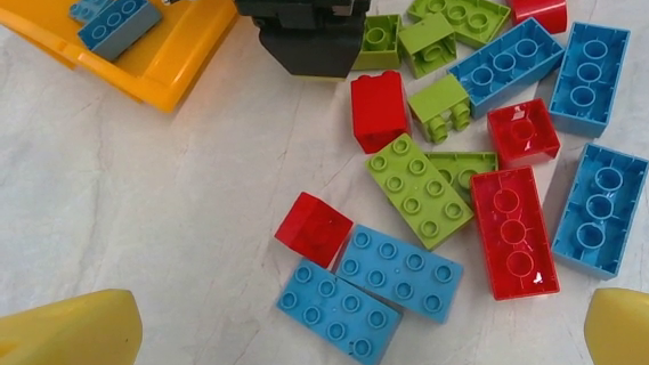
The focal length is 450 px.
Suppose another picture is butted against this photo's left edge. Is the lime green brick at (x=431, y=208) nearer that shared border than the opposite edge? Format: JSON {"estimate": "no"}
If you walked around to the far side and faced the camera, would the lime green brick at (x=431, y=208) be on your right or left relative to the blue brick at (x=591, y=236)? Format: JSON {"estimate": "right"}
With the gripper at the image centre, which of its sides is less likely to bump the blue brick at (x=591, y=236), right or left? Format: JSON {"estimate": "left"}
